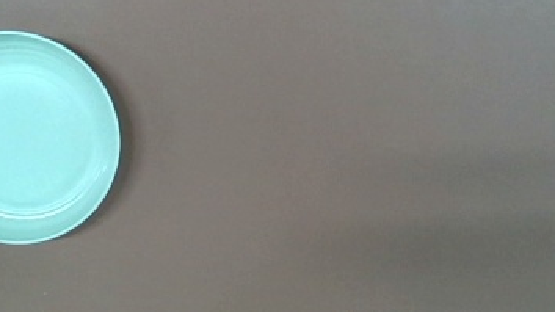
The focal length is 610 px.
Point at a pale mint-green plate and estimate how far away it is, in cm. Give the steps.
Location: (13, 126)
Opposite edges: (13, 32), (13, 243)
Span in pixels = 243 - 32 = 211 px
True span ~ 19.9 cm
Distance from the camera = focal length * true span / span in pixels = 610 * 19.9 / 211 = 57.5 cm
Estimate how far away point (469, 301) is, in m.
0.59
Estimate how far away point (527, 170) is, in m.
0.57
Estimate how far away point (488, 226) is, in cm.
57.9
